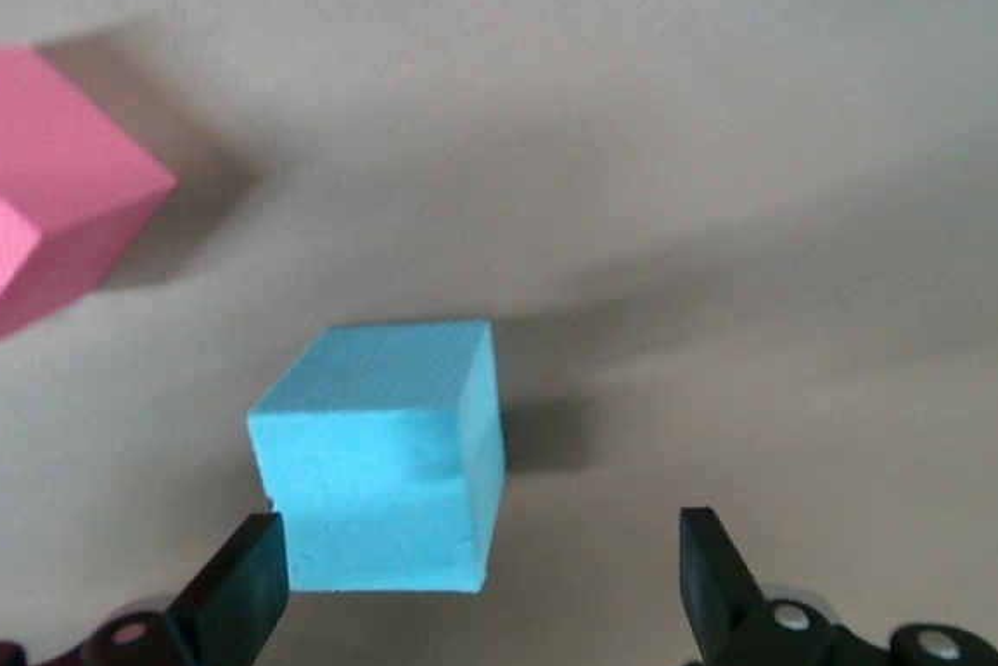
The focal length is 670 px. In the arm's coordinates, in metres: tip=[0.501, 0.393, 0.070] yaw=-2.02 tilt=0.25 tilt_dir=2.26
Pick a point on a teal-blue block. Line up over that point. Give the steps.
Teal-blue block: at (377, 436)
Where the gripper would land: (519, 375)
Error right in the picture ≈ -0.028 m
Error up in the picture ≈ 0.015 m (measured parallel to the ground, though from here the point appears below the landing spot)
Picture right, in the arm's axes = (cos(yaw), sin(yaw)) = (cos(-2.02), sin(-2.02)) = (-0.434, -0.901)
Picture up, in the arm's axes = (-sin(yaw), cos(yaw)) = (0.901, -0.434)
Move = error right × picture right + error up × picture up = -0.028 × (-0.434, -0.901) + 0.015 × (0.901, -0.434) = (0.026, 0.019) m
Goal = tip + move = (0.501, 0.393) + (0.026, 0.019) = (0.527, 0.412) m
Length of the move = √(0.026² + 0.019²) = 0.032 m
Lined up before the move (within 0.02 m)? 0.032 ≥ 0.02, so no
